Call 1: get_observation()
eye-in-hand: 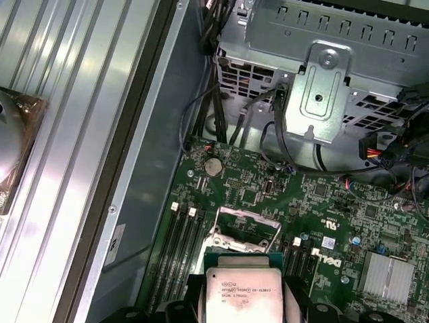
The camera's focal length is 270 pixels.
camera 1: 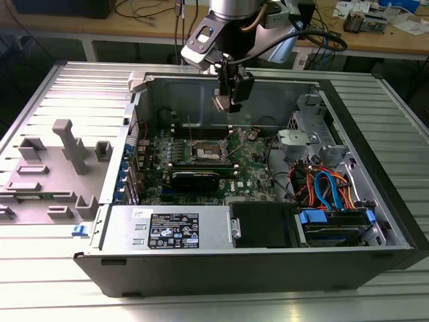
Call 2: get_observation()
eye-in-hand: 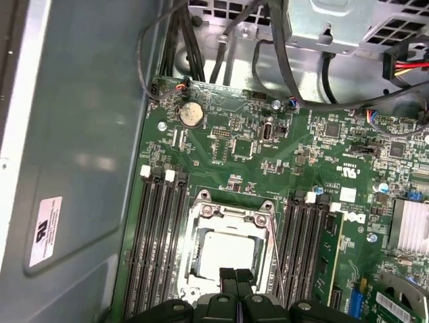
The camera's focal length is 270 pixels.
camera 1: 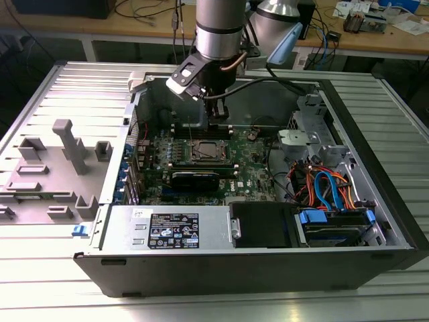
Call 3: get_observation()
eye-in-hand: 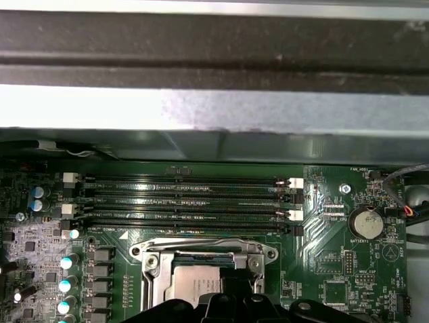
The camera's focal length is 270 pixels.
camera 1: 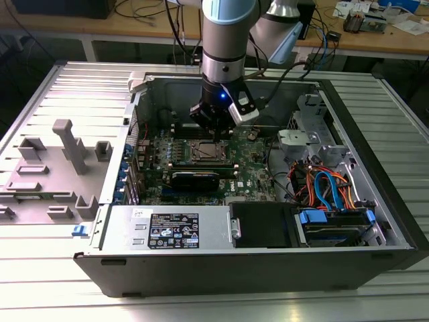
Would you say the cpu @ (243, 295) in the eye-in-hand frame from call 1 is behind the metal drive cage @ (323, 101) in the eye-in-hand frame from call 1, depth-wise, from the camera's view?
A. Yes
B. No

B.

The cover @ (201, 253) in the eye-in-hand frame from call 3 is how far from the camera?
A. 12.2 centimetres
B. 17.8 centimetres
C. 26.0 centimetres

B.

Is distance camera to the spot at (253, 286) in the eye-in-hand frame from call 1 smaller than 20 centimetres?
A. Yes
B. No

A.

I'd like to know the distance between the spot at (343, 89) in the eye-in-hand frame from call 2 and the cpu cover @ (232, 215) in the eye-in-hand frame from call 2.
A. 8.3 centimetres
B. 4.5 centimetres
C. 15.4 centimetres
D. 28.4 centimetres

C.

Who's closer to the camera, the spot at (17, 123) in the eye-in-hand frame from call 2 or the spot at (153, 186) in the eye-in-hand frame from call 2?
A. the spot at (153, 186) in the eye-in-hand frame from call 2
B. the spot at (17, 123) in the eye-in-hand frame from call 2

B.

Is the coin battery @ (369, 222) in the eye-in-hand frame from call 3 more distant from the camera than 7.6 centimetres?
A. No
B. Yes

B.

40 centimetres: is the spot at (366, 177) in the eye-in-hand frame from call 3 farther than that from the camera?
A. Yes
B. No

B.

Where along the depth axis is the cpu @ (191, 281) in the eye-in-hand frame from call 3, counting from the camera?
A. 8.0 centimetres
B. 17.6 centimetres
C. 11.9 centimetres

B.

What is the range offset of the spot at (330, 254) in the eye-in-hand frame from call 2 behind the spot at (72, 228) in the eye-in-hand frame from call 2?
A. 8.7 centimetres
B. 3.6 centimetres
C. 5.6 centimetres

C.

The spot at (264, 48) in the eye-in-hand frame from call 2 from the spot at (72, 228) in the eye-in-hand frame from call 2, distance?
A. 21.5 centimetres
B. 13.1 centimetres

A.

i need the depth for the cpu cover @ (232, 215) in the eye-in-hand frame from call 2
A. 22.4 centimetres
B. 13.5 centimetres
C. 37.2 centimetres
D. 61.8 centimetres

A.

